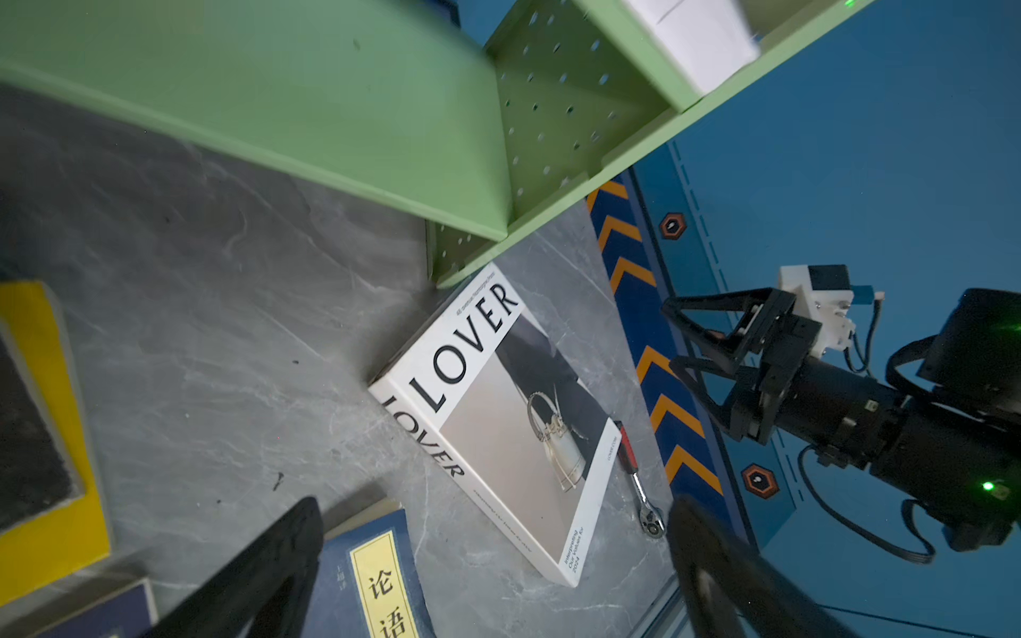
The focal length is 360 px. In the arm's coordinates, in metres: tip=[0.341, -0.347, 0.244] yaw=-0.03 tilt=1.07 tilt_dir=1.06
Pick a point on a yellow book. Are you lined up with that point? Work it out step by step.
Yellow book: at (80, 530)
Spot straight below the gripper: (284, 501)
Error right in the image ≈ -0.094 m
Error up in the image ≈ -0.010 m
Image right, in the arm's axes = (cos(yaw), sin(yaw)) = (cos(-0.03), sin(-0.03)) = (1.000, -0.030)
Image up, in the arm's axes = (-sin(yaw), cos(yaw)) = (0.030, 1.000)
Move = error right × image right + error up × image up = -0.094 × (1.000, -0.030) + (-0.010) × (0.030, 1.000) = (-0.094, -0.007) m
New position = tip + move = (0.341, -0.347) + (-0.094, -0.007) = (0.247, -0.354) m
Distance to move = √((-0.094)² + (-0.007)²) = 0.094 m
Lined up (within 0.02 m)? 0.094 ≥ 0.02, so no
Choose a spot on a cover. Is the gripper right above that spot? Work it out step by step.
Cover: at (491, 400)
Spot straight below the gripper: (284, 501)
Error right in the image ≈ 0.151 m
Error up in the image ≈ 0.078 m
Image right, in the arm's axes = (cos(yaw), sin(yaw)) = (cos(-0.03), sin(-0.03)) = (1.000, -0.030)
Image up, in the arm's axes = (-sin(yaw), cos(yaw)) = (0.030, 1.000)
Move = error right × image right + error up × image up = 0.151 × (1.000, -0.030) + 0.078 × (0.030, 1.000) = (0.153, 0.073) m
New position = tip + move = (0.341, -0.347) + (0.153, 0.073) = (0.494, -0.274) m
Distance to move = √(0.153² + 0.073²) = 0.170 m
Lined up (within 0.02 m)? 0.170 ≥ 0.02, so no
